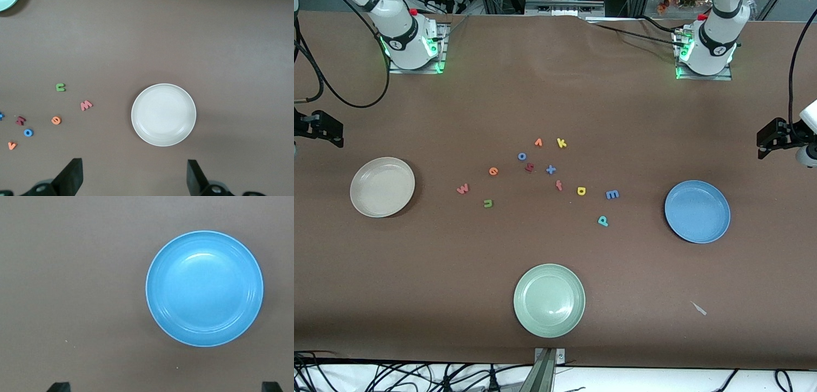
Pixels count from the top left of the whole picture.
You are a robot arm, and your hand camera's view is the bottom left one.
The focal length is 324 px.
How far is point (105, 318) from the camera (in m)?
0.576
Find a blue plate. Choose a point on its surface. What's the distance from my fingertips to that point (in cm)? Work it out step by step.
Where the fingertips would meet: pixel (167, 389), depth ~ 16.4 cm
Blue plate: pixel (204, 289), depth ~ 55.9 cm
Ahead = object depth - fingertip depth = 55.9 - 16.4 = 39.5 cm
Right of the fingertips ~ 4.0 cm
Down from the fingertips ~ -2.3 cm
Straight-line distance = sqrt(ahead**2 + right**2 + down**2) = sqrt(39.5**2 + 4.0**2 + (-2.3)**2) = 39.8 cm
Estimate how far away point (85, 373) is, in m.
0.585
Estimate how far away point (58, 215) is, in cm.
56.4
